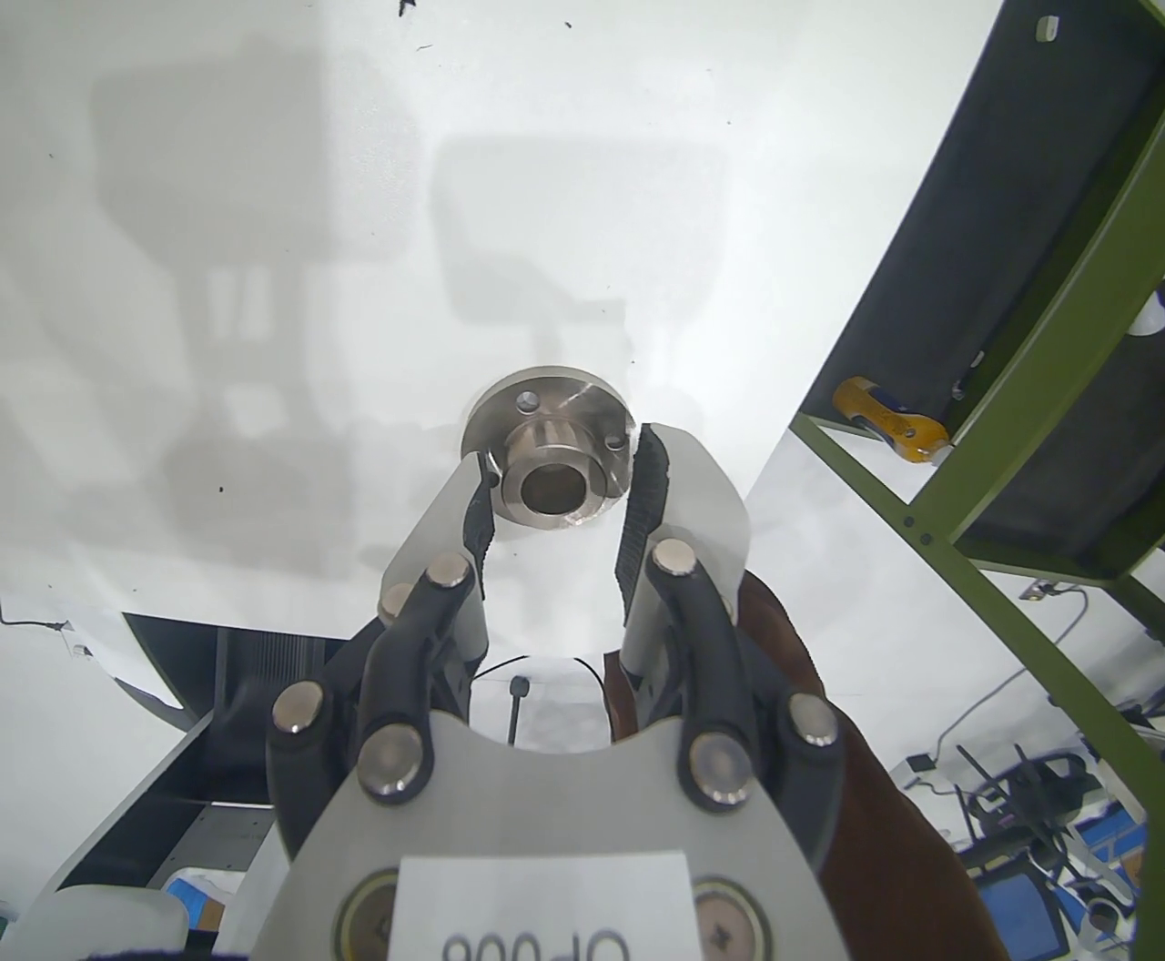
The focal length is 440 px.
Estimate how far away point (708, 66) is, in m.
0.090
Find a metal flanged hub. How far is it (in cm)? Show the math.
Location: (556, 484)
Edges: (511, 376), (593, 515)
Span in the image = √((593 - 511)² + (515 - 376)²) = 161 px
Real span ≈ 4.6 cm
Depth = focal length × real span / span in the image = 440 × 4.6 / 161 = 12.6 cm
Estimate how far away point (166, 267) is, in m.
0.106
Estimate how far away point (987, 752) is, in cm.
182.9
